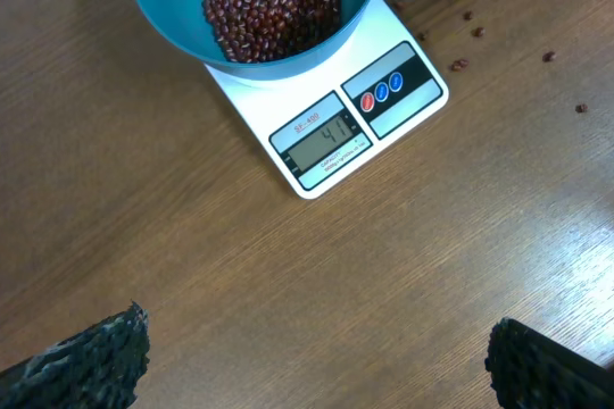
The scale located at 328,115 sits 23.3 centimetres from the gripper's fingertips.
